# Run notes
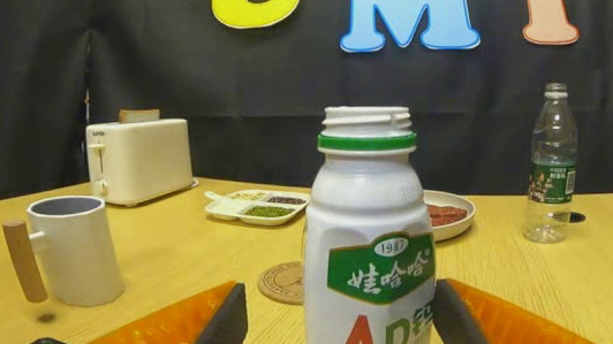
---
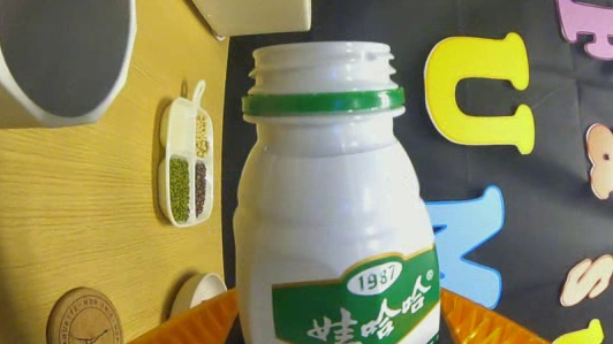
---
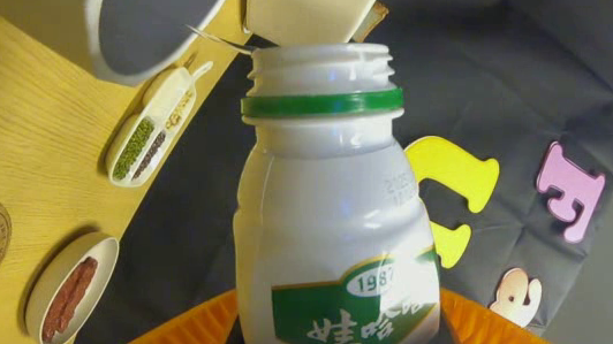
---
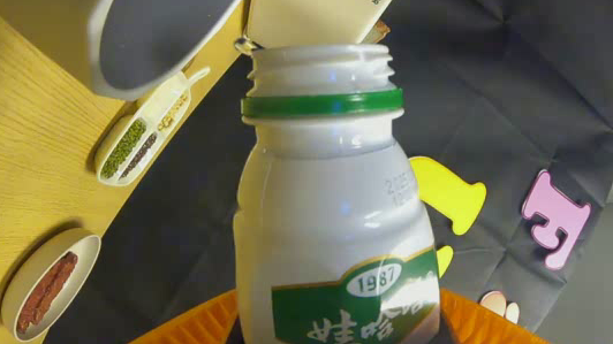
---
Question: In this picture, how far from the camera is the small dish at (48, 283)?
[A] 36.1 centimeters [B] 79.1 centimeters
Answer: [A]

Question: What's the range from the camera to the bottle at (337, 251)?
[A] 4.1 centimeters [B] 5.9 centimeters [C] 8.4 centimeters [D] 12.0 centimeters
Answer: [C]

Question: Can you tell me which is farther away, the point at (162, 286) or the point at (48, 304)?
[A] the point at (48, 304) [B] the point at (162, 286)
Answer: [B]

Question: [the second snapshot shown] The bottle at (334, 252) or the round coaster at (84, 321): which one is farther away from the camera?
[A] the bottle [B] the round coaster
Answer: [B]

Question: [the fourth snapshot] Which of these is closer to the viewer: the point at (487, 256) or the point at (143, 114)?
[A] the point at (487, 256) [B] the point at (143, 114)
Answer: [B]

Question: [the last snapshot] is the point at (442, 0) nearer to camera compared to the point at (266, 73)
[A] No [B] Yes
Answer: [A]

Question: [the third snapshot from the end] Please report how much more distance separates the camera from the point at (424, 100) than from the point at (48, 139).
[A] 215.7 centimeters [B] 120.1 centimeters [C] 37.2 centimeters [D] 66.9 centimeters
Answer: [D]

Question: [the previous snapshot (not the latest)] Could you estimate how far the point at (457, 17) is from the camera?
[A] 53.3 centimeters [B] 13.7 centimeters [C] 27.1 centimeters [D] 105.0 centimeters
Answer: [D]

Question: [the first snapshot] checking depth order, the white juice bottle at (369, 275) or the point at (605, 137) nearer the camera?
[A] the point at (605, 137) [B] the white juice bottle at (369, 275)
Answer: [B]

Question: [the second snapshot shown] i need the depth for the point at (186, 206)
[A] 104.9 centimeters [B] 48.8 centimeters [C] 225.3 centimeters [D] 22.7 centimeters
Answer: [B]

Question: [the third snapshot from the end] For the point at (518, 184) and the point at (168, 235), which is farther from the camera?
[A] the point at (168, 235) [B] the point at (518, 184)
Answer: [B]

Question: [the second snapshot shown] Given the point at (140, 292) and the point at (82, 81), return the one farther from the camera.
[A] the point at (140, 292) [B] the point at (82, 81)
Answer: [A]

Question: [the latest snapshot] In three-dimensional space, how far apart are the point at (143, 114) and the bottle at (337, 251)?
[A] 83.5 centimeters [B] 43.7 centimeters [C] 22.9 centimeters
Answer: [B]

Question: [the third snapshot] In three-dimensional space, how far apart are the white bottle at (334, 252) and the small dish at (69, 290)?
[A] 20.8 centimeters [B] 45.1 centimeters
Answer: [B]

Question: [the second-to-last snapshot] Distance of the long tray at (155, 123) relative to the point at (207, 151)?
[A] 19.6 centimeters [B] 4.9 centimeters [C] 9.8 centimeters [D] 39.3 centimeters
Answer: [D]

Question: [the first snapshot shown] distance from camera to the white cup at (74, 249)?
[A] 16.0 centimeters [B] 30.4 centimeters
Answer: [B]

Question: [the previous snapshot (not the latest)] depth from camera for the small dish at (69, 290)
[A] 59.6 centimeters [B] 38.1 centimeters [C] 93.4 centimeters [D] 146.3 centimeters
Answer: [B]

